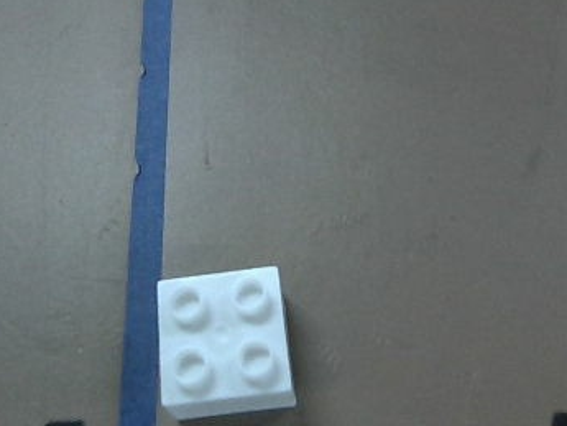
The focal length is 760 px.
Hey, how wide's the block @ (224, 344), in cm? 3.2 cm
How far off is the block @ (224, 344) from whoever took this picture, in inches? 7.4 in
